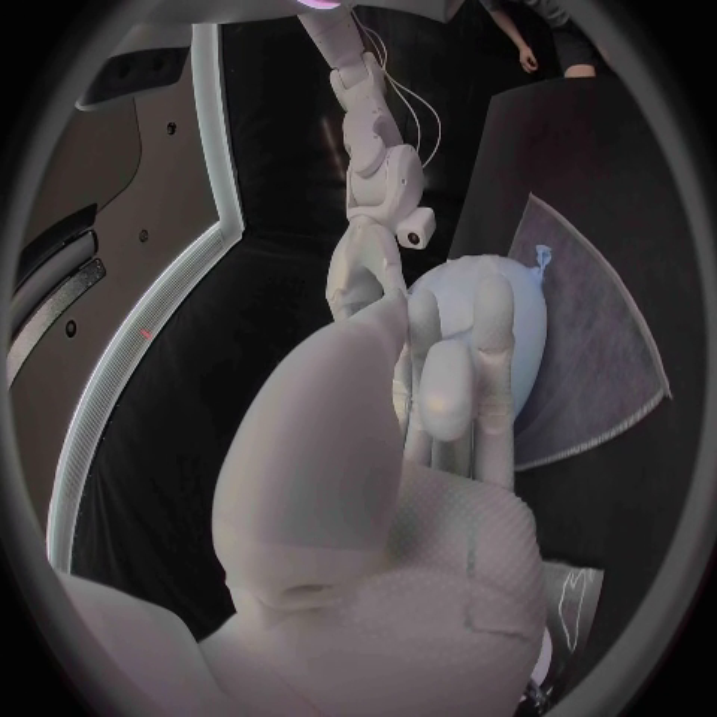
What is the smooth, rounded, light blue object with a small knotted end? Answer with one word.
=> Balloon
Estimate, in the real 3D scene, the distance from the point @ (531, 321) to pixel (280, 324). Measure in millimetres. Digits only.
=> 1084
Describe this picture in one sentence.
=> A pale robot hand in the foreground and another pale robot arm behind it are at a light blue balloon, over a dark surface with a greyish cloth on it.
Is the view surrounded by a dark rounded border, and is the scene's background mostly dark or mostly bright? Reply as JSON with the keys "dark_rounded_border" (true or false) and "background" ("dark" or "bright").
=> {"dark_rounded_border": true, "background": "dark"}
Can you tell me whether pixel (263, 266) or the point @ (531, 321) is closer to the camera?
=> point @ (531, 321)
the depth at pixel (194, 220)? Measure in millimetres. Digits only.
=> 1016
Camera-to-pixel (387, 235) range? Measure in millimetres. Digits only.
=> 232
